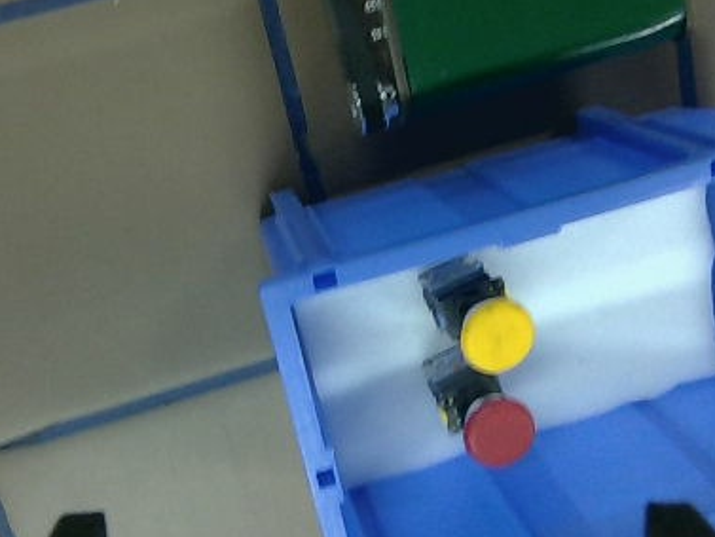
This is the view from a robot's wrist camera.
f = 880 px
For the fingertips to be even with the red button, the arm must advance 0.32 metres.
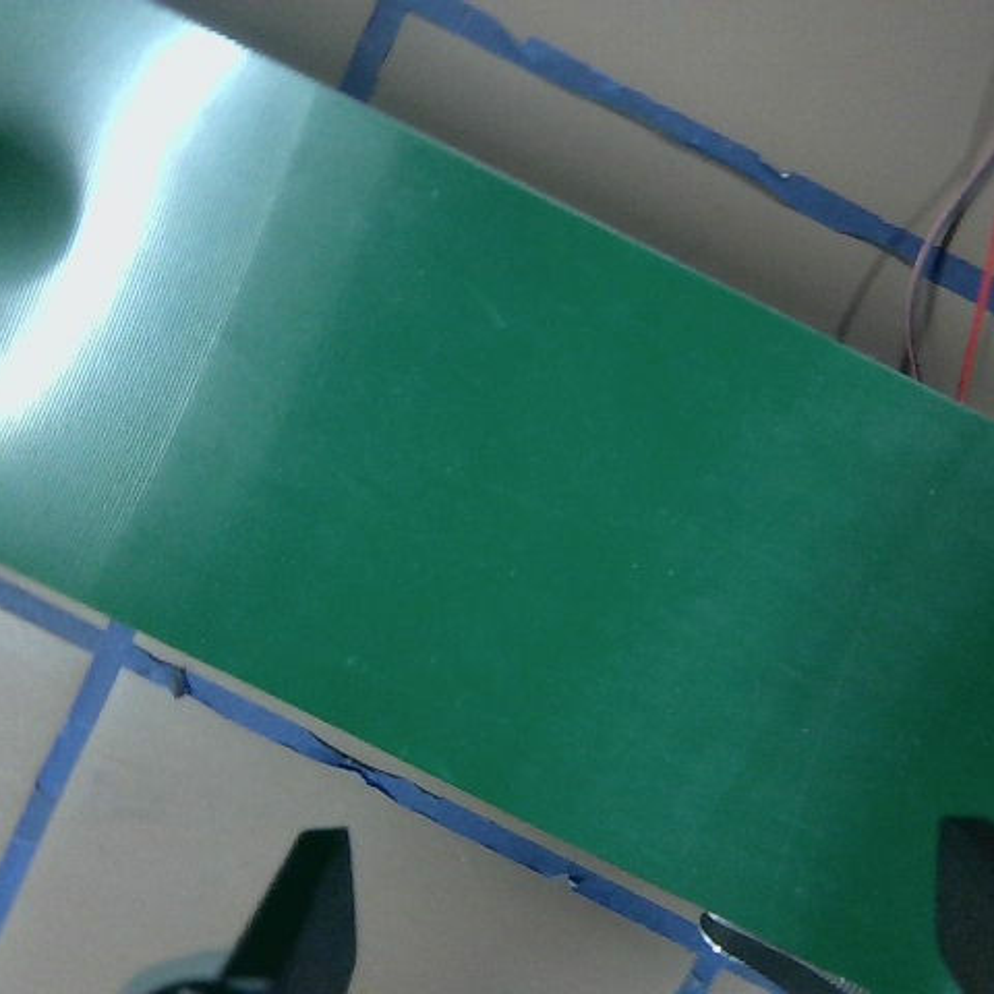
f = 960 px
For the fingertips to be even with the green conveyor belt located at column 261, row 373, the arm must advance 0.09 metres.
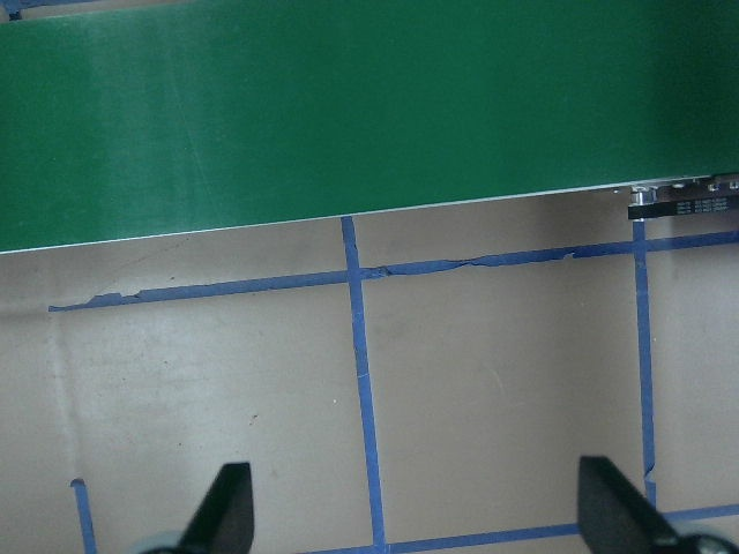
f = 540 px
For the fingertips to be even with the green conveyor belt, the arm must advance 0.21 metres.
